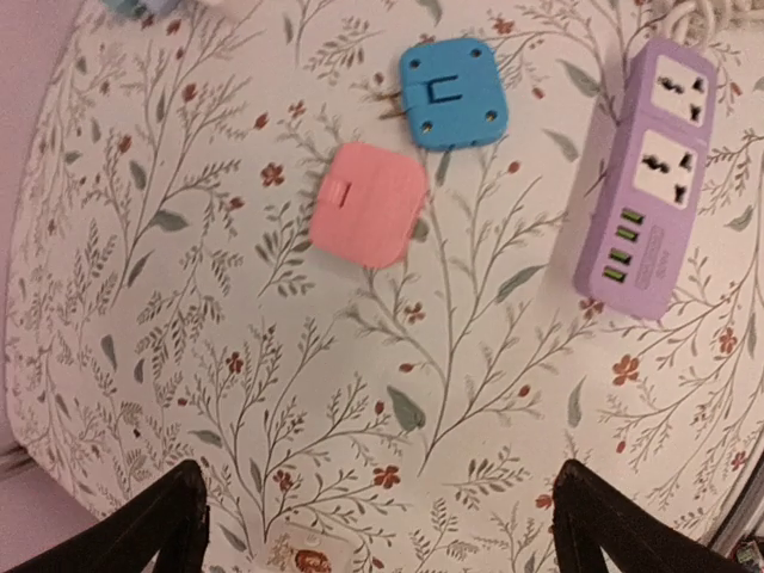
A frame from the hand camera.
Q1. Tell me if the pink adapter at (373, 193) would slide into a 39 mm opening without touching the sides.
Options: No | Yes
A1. No

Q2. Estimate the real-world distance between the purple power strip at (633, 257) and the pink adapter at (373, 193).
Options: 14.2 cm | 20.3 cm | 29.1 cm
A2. 14.2 cm

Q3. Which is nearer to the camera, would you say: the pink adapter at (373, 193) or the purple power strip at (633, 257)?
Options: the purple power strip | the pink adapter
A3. the purple power strip

